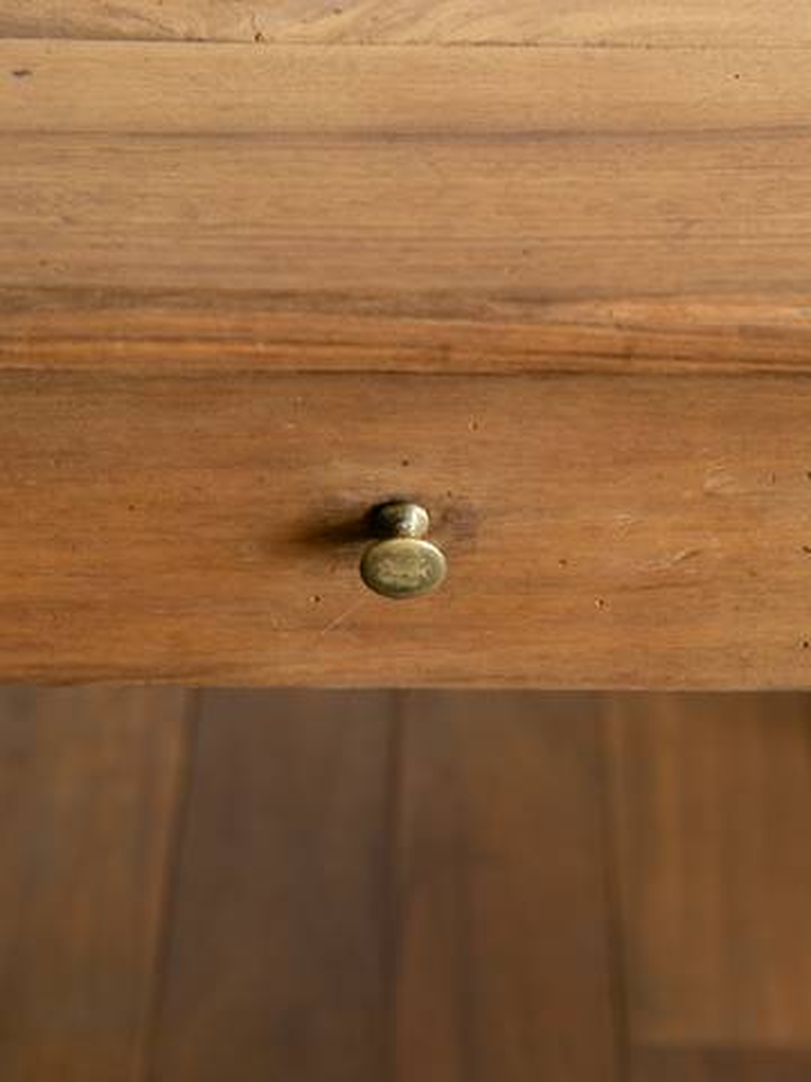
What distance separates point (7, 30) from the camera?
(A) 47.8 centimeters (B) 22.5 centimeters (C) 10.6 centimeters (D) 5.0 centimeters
A
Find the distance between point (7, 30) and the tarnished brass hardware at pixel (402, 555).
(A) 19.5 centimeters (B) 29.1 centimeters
A
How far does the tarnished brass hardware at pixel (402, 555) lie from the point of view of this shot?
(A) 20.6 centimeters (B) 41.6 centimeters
B
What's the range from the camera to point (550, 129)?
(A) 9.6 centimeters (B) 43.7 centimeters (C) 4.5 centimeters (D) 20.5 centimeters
B
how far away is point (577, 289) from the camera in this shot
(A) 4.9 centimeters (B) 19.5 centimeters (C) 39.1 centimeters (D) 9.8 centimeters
C
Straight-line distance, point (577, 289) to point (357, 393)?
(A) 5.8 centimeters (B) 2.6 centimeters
A
